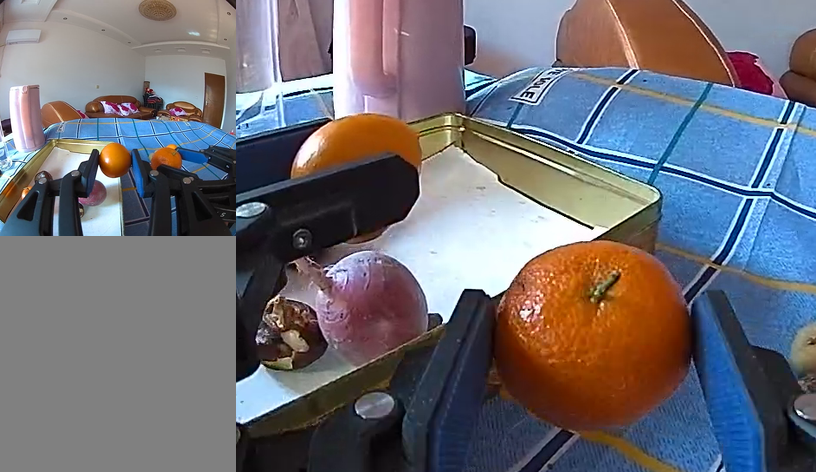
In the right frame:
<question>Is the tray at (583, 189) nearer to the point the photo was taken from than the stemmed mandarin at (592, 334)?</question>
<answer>No.</answer>
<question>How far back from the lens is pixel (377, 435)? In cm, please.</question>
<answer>Approximately 7.7 cm.</answer>
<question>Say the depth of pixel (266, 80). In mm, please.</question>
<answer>I'd estimate 399 mm.</answer>
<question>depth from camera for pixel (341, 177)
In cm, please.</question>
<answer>Pixel (341, 177) sits about 12.2 cm away.</answer>
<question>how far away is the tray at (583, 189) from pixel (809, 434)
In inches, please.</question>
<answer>Approximately 10.8 in.</answer>
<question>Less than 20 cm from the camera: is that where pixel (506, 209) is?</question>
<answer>No.</answer>
